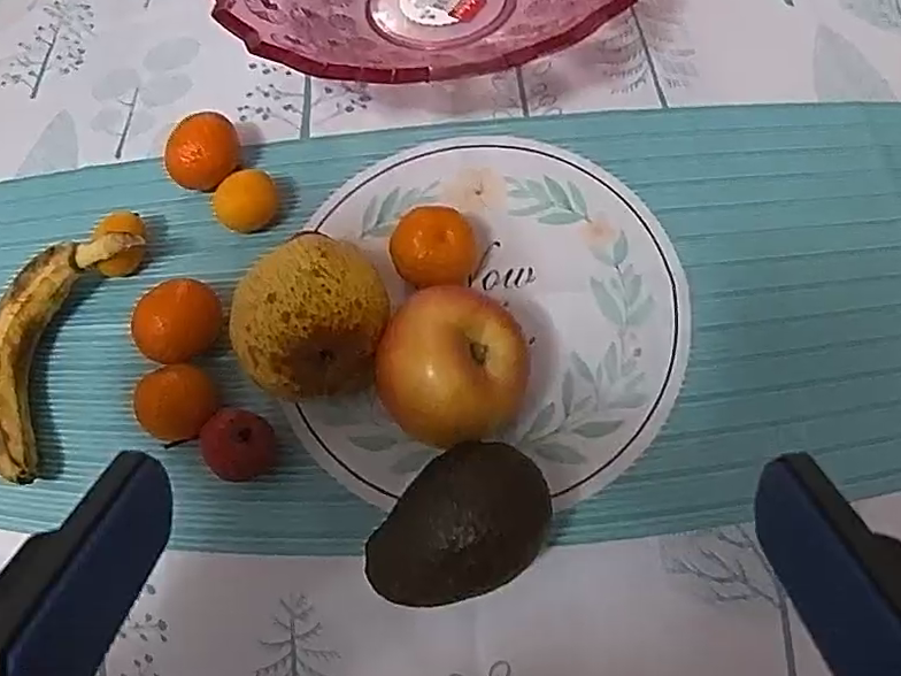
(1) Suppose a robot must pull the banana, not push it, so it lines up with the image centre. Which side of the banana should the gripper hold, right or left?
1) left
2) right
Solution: 2)
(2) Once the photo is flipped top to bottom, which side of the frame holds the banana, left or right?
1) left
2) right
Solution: 1)
